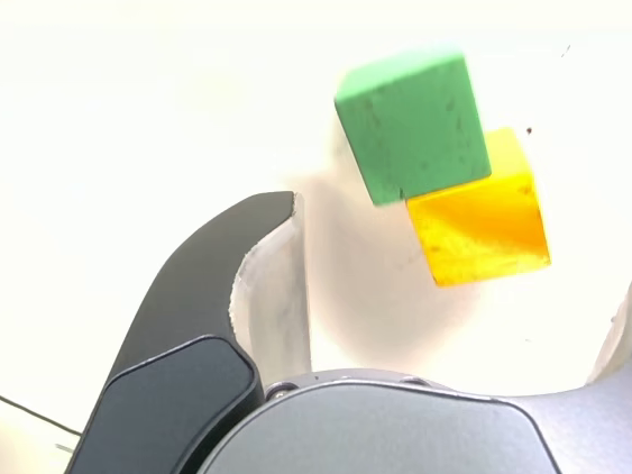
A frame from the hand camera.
Input: From this vantage point, how far off is the yellow cube at pixel x=482, y=217? In centimeters, please. Format: JSON
Output: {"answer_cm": 15.0}
Input: Tell me: pixel x=594, y=145 or pixel x=337, y=260, which is nearer the camera? Format: JSON
Output: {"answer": "pixel x=594, y=145"}
Input: The green cube at pixel x=418, y=119 is how far from pixel x=595, y=343? In centimeters, please. Format: JSON
Output: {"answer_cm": 16.2}
Input: which one is more distant pixel x=76, y=197 or the green cube at pixel x=418, y=119
Format: JSON
Output: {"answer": "pixel x=76, y=197"}
Input: Now find how far the yellow cube at pixel x=482, y=217 is from pixel x=337, y=260. In centimeters, please. Format: JSON
Output: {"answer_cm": 8.6}
Input: Measure the straight-line distance from pixel x=203, y=3 to pixel x=594, y=145. In centimeters, please. Format: JSON
Output: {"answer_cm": 15.8}
Input: How far does pixel x=76, y=197 sit from pixel x=484, y=187? In centimeters, please. Format: JSON
Output: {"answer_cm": 20.3}
Input: Estimate the distance from the camera to pixel x=484, y=187. In centimeters, please. Format: JSON
Output: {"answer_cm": 14.4}
